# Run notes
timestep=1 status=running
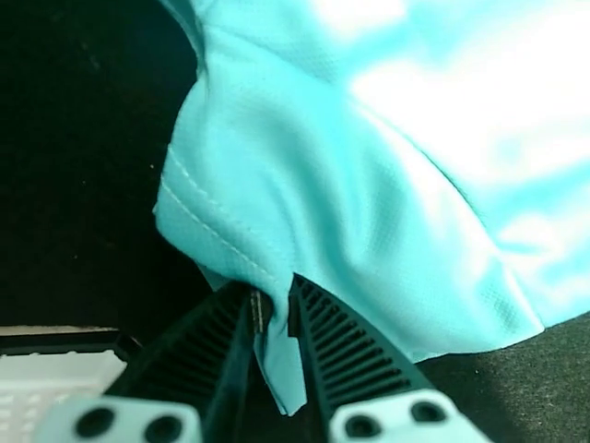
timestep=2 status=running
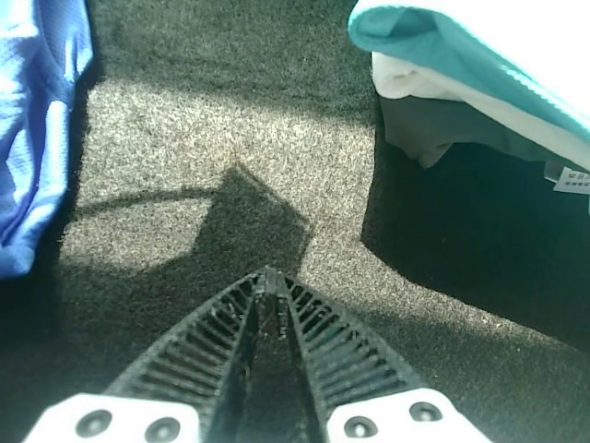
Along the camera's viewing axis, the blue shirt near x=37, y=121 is 151 mm out.
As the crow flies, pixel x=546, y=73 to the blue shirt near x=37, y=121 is 158 mm.
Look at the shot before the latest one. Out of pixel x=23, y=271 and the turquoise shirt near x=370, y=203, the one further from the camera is pixel x=23, y=271.
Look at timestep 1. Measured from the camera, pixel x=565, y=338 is 169 mm away.
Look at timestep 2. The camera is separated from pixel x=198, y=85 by 165 mm.
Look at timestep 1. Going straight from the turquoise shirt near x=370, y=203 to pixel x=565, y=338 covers 106 mm.
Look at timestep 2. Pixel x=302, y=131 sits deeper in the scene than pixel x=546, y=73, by 77 mm.
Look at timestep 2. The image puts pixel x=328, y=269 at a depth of 154 mm.
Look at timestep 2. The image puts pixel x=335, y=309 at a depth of 110 mm.
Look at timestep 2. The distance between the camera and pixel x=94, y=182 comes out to 150 mm.
